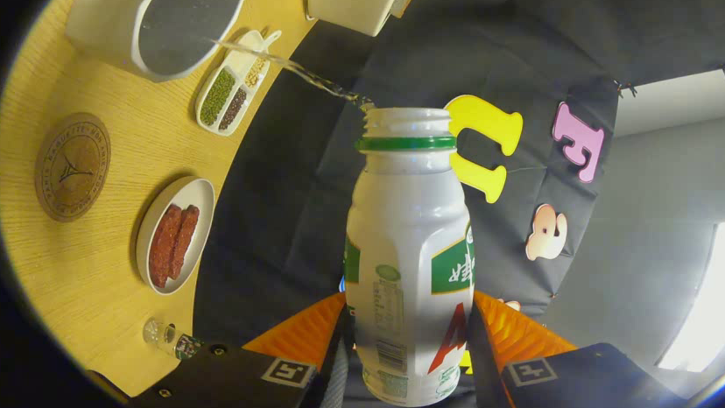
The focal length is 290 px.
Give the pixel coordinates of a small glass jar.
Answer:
(166, 337)

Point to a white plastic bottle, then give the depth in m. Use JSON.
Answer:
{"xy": [407, 248], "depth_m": 0.094}

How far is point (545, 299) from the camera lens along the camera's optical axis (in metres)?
0.969

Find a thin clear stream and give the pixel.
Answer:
[285, 64]

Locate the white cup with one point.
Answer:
(153, 11)

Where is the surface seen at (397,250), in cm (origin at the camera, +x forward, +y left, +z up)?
(9.5, -1.1, -1.8)

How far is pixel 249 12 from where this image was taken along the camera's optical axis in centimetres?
29.2

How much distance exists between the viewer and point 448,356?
0.111 m

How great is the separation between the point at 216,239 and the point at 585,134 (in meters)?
1.431

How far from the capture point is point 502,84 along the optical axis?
2.710ft

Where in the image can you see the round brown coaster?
(73, 166)

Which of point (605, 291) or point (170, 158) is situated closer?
point (170, 158)

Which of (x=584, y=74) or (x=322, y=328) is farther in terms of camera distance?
(x=584, y=74)

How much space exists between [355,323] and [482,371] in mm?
60

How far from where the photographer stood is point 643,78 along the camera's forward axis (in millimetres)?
767

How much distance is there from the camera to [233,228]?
2.383 ft

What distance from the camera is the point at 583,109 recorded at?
90.8cm

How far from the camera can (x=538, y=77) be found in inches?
33.56

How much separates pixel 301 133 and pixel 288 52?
251 millimetres

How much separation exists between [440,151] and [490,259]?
0.906 meters

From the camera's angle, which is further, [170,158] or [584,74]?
[584,74]

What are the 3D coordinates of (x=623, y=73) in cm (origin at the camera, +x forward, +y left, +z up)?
(84.0, -128.6, 73.8)
